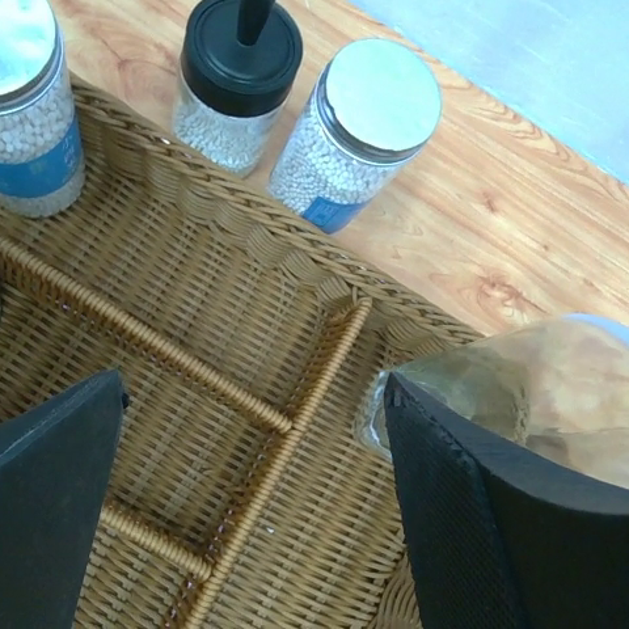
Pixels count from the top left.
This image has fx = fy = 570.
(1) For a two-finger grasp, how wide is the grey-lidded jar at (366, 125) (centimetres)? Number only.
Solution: 5.4
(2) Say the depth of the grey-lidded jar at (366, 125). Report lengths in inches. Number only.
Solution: 9.8
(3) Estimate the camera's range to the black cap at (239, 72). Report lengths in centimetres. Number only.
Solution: 28.6
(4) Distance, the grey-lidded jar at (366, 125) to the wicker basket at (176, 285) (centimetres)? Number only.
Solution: 16.4
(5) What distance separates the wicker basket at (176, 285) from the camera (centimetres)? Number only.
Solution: 35.8
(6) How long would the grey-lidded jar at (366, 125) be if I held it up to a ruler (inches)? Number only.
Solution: 3.9
